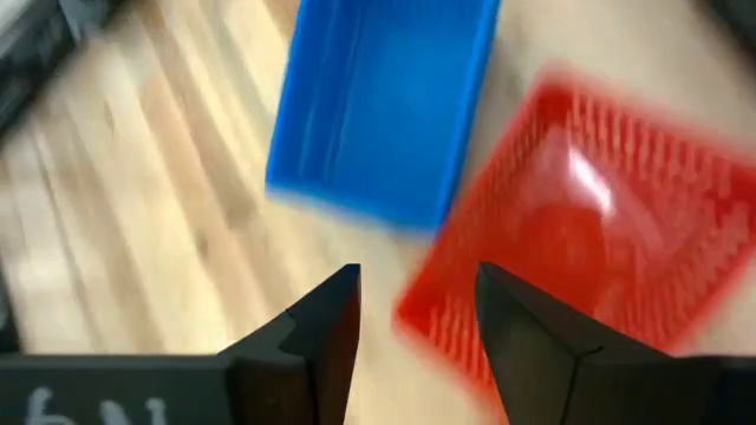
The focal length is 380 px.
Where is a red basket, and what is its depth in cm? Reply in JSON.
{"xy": [580, 236], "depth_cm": 24.0}
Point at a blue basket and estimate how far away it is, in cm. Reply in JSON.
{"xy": [384, 106], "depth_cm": 28.7}
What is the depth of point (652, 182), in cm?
22.2
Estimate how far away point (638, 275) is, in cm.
22.5
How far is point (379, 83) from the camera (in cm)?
28.8
